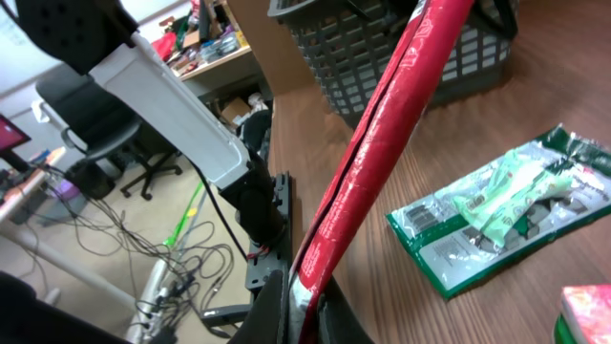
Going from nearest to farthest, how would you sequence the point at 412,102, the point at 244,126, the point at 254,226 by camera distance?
1. the point at 412,102
2. the point at 254,226
3. the point at 244,126

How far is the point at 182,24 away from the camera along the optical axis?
7.169 ft

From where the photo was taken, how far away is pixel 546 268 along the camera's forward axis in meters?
0.34

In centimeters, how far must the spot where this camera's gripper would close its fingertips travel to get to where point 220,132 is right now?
30.7

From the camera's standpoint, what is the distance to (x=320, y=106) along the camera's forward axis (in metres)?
0.80

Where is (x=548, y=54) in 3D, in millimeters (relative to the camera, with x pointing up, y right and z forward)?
(226, 479, 596)

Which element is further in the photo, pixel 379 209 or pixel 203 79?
pixel 203 79

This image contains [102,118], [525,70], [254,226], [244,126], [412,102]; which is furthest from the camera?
[102,118]

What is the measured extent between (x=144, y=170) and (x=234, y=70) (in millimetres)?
1443

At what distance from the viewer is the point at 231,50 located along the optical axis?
1.90 metres

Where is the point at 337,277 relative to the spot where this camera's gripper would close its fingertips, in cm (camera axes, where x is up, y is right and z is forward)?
(-11.5, 5.0, 34.2)

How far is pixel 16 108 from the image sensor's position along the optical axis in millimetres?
2910

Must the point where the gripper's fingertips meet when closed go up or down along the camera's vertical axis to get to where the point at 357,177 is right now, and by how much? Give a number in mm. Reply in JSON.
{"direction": "up", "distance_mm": 33}

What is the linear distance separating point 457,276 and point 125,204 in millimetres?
2863

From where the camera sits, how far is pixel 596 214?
0.36 metres

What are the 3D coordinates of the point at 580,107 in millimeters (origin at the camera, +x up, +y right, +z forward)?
(99, 434, 478)

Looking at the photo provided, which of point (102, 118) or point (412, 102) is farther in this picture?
point (102, 118)

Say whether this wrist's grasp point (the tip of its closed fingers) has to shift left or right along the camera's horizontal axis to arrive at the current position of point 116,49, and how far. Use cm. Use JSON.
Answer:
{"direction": "left", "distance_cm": 17.4}

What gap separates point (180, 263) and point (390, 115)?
1.97 metres

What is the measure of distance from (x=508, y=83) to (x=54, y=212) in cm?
380.2

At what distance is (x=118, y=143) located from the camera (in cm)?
235.2

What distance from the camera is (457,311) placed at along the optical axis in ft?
1.14

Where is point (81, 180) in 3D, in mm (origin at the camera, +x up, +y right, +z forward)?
(-79, -1963, 2729)

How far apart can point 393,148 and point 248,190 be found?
0.34 metres

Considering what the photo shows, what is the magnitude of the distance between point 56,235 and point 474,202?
341.4 cm

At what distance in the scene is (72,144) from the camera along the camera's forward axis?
2556 millimetres

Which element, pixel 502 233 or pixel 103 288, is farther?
pixel 103 288
